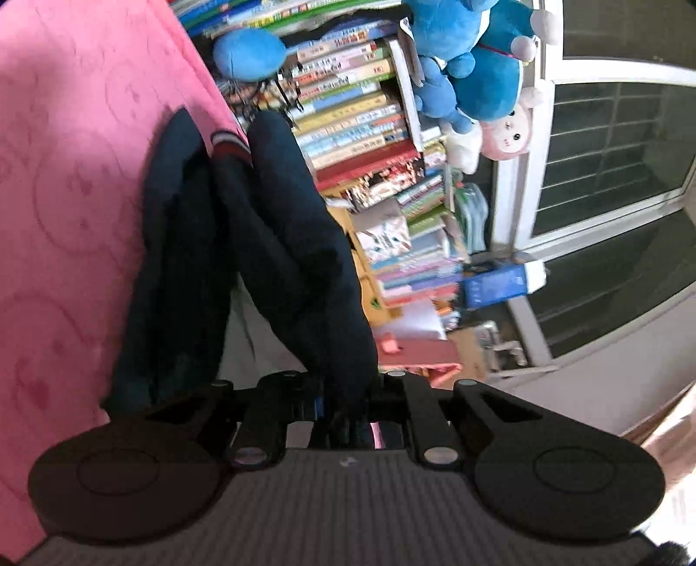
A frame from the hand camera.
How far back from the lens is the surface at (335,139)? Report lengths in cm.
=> 46.5 cm
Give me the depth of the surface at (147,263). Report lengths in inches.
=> 5.6 in
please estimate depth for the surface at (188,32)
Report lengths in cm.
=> 24.0 cm
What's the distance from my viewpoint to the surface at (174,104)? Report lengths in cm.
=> 21.9 cm
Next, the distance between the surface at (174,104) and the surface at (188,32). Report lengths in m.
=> 0.121 m
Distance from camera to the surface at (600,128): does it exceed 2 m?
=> nope
